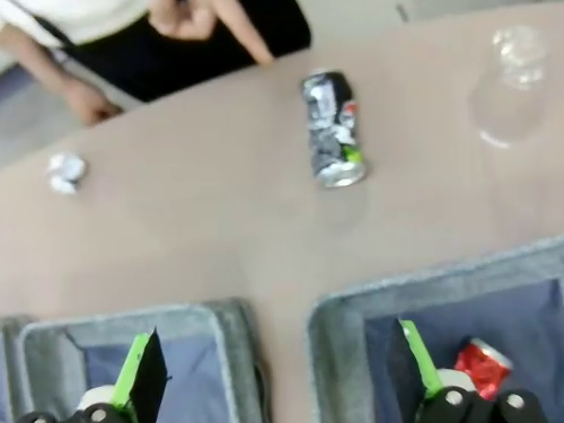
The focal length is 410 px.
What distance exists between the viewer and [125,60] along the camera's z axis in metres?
0.565

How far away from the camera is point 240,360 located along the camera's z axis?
37.0 centimetres

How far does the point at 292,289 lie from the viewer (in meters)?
0.423

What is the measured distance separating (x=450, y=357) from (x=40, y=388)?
48.1 centimetres

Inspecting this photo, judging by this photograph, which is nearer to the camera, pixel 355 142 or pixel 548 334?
pixel 548 334

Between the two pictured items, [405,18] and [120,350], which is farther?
[405,18]

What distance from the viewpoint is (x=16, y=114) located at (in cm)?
206.3

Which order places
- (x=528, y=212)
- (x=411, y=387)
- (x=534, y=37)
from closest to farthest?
1. (x=411, y=387)
2. (x=534, y=37)
3. (x=528, y=212)

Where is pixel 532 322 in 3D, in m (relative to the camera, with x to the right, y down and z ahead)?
(0.242, 0.102, 0.335)

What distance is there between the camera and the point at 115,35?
20.03 inches

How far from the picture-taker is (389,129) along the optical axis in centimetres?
42.1

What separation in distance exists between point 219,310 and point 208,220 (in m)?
0.129

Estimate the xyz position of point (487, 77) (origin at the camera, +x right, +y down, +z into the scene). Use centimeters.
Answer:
(22.5, -14.6, 39.5)

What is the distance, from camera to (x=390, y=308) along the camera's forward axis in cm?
37.8

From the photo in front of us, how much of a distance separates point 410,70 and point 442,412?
407 millimetres

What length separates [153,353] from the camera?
12.9 centimetres

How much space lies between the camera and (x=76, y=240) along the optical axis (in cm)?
53.5

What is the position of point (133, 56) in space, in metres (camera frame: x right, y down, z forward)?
(-0.217, -0.234, 0.561)

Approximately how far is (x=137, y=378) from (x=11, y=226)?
0.635m

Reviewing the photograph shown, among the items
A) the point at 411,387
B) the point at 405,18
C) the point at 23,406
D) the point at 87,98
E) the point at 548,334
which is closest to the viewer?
the point at 411,387

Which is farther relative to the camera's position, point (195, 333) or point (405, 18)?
point (405, 18)

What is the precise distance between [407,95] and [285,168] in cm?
15.6

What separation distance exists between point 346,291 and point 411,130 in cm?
19.5
